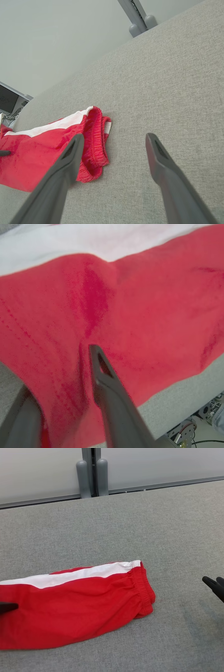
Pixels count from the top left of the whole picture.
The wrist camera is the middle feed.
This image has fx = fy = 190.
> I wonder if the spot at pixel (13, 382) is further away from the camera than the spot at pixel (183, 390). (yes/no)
no
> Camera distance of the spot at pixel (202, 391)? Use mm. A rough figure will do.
301
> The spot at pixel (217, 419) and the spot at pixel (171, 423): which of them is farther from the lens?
spot at pixel (217, 419)
